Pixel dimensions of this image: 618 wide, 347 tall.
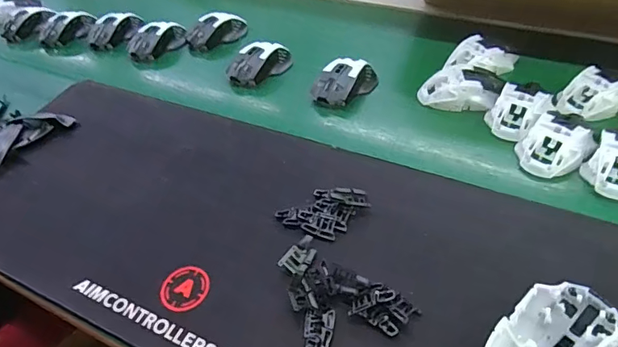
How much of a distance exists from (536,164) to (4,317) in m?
0.84

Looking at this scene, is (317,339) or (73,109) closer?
(317,339)

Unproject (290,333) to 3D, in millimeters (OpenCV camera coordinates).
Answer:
(-17, 142, 406)

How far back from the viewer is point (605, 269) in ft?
1.34

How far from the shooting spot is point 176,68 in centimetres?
80.2

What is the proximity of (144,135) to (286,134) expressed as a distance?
0.20m

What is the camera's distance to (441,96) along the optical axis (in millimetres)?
618

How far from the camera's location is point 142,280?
1.537 ft

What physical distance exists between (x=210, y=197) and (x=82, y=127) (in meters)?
0.28

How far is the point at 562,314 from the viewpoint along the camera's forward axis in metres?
0.38

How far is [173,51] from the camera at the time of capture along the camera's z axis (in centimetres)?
82.4

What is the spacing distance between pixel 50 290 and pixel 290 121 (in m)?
0.35

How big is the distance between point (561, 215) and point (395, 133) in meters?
0.22

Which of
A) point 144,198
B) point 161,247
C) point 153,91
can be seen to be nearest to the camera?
point 161,247

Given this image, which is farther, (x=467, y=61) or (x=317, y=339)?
(x=467, y=61)

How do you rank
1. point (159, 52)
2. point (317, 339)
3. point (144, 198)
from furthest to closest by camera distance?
point (159, 52)
point (144, 198)
point (317, 339)

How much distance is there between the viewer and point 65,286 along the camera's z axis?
46.6 cm

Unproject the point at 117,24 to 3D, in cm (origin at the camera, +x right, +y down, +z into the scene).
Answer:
(-35.7, -27.7, 85.3)

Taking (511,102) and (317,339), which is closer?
(317,339)

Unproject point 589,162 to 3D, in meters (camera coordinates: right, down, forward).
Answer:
(0.311, -0.012, 0.508)

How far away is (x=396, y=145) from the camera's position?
571mm

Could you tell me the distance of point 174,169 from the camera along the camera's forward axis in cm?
57.4

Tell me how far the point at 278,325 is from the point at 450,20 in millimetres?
679
